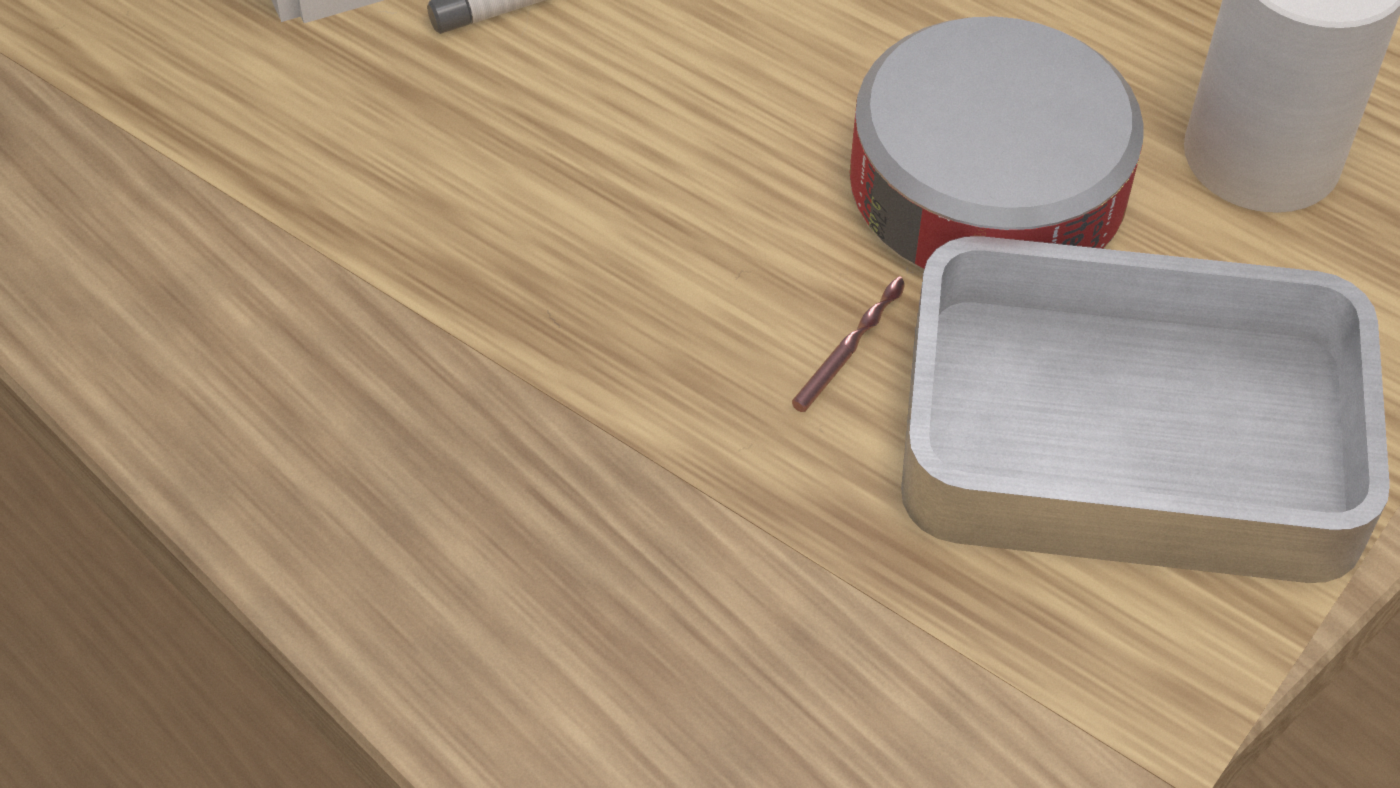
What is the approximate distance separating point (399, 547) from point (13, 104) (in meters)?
0.212

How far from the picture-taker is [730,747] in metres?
0.557

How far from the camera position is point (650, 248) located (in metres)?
0.654

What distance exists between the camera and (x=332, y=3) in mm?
707

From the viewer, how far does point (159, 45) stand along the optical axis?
27.63 inches

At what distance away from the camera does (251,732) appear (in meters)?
1.583

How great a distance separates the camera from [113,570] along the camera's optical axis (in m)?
1.662

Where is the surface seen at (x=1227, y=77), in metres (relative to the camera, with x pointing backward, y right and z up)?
(-0.635, 0.154, 0.092)

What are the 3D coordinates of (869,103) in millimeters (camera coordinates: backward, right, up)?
(-642, 50, 86)

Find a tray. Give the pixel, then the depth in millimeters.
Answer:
[1145, 410], 616 millimeters

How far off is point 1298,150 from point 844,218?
0.135 metres

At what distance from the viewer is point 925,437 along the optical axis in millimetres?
581

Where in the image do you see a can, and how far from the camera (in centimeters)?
(993, 139), 63.4 centimeters

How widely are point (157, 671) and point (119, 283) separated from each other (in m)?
1.022

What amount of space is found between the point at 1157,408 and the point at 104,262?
1.023 ft

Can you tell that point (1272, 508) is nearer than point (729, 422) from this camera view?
Yes

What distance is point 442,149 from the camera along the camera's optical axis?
67.6 centimetres

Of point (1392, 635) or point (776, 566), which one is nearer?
point (776, 566)

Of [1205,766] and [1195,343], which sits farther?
[1195,343]
